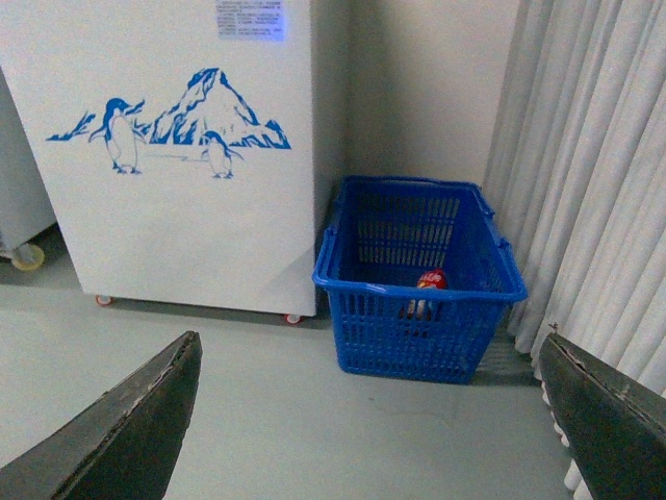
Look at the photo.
i need the depth for pixel x=107, y=448
Give it in centimeters. A rough figure will do. 7 centimeters
i need the depth for pixel x=607, y=476
Give it in centimeters. A rough figure will do. 8 centimeters
i need the depth for pixel x=423, y=414
Give it in centimeters. A rough figure will do. 75 centimeters
i need the depth for pixel x=399, y=206
Give it in centimeters. A rough figure will do. 100 centimeters
i need the depth for pixel x=607, y=73
Give it in centimeters. A rough figure will do. 57 centimeters
i need the depth for pixel x=126, y=447
Give it in centimeters. A rough figure will do. 7 centimeters
